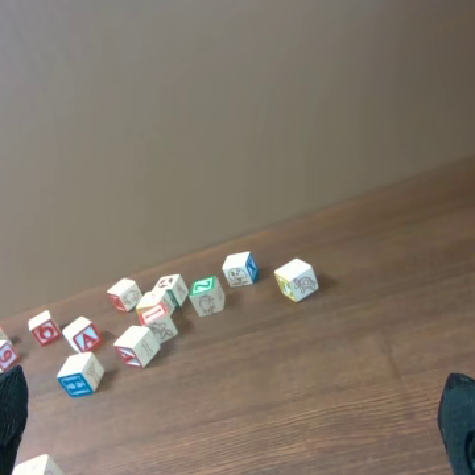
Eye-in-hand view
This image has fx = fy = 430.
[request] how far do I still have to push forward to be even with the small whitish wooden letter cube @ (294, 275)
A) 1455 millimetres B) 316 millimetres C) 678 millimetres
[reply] B) 316 millimetres
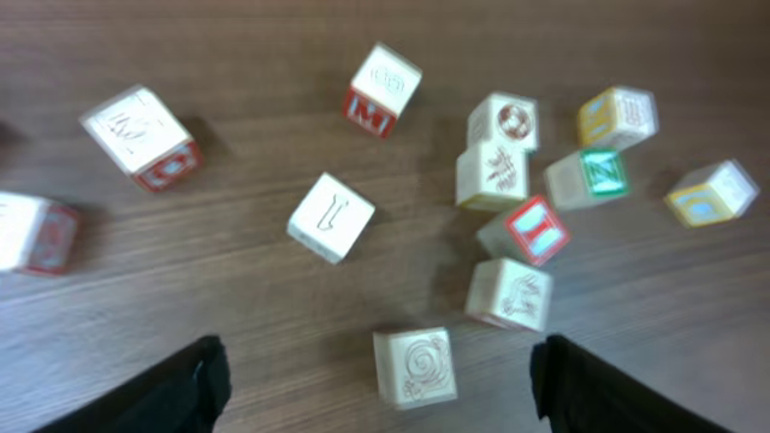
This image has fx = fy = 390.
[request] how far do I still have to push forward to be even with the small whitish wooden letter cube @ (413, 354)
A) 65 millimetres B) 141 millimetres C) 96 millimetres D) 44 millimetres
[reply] A) 65 millimetres
